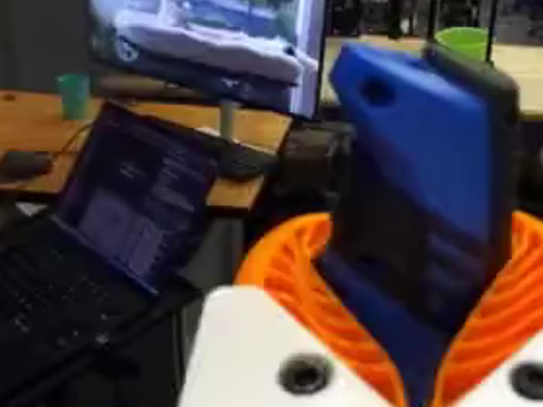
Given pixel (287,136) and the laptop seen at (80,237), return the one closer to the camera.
laptop seen at (80,237)

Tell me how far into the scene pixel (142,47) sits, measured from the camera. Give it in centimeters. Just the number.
176.7

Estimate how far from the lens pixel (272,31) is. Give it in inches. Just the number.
61.7

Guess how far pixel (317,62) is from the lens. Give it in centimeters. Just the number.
155.7

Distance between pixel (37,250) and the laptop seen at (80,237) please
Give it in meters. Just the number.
0.061

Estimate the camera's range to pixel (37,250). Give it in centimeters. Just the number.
111.4

